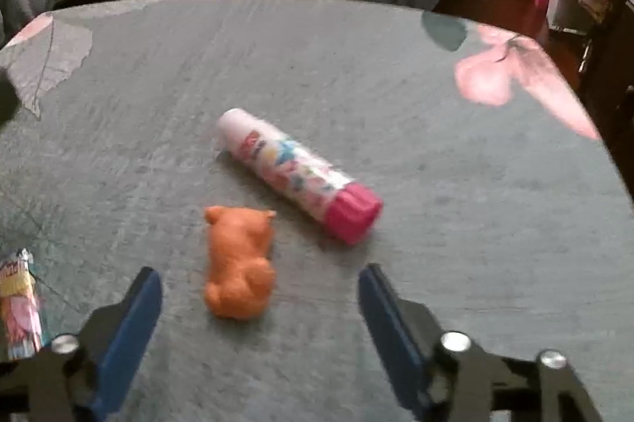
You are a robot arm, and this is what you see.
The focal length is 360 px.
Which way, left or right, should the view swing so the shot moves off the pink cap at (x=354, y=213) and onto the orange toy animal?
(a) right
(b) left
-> (b) left
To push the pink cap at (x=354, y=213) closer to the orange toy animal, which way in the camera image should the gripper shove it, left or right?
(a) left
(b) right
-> (a) left
